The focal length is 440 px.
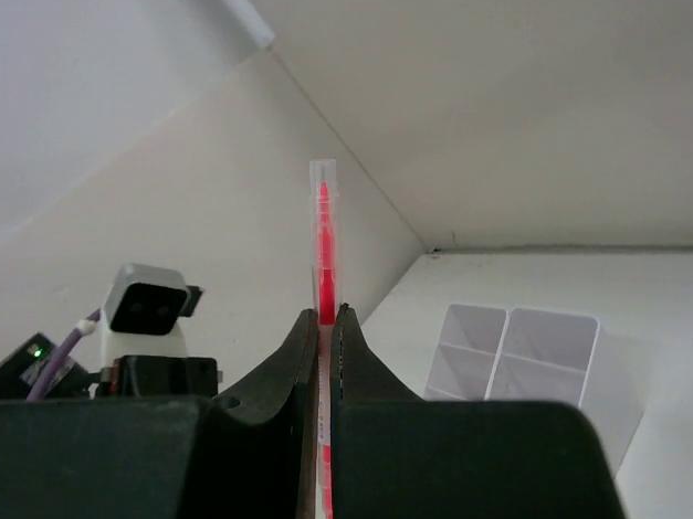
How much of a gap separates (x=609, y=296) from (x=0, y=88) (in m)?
0.933

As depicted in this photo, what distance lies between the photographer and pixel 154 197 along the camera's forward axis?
763 millimetres

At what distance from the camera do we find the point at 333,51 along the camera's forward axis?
0.753 metres

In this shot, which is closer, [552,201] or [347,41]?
[552,201]

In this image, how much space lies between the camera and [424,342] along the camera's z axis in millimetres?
743

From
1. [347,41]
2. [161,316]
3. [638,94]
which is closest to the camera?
[161,316]

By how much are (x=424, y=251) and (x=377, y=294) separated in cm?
16.6

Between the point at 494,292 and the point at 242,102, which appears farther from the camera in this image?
the point at 242,102

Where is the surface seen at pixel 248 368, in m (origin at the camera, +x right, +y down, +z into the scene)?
(-0.189, 0.209, 0.837)

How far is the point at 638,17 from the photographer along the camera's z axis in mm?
419

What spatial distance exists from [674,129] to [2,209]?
0.904 m

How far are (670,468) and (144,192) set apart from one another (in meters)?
0.799

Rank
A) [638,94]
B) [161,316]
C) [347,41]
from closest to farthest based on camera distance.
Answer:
[161,316], [638,94], [347,41]

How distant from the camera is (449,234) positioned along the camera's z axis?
930 millimetres

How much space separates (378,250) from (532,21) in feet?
1.877

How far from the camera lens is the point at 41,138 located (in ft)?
2.249

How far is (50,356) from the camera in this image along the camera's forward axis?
0.986 ft

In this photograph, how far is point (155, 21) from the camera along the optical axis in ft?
2.531

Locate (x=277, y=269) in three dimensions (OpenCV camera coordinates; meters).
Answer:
(-0.136, 0.021, 0.871)

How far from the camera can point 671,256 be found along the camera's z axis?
555 mm

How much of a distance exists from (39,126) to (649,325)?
2.966 ft

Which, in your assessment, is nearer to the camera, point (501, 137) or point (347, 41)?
point (501, 137)

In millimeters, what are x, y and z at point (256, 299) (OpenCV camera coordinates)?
(-174, 78, 849)
